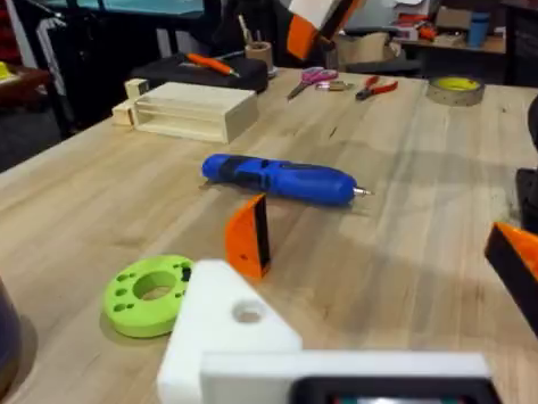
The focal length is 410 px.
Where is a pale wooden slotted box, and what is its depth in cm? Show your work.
Location: (183, 108)
Edges: (133, 105), (255, 119)
Apparent span = √((255 - 133)² + (119 - 105)²) = 123 px
Real span ≈ 21.0 cm
Depth = focal length × real span / apparent span = 410 × 21.0 / 123 = 70.0 cm
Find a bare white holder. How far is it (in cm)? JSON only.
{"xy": [223, 324], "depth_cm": 13.1}
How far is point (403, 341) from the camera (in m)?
0.342
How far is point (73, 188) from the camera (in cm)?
56.2
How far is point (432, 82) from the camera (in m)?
0.824
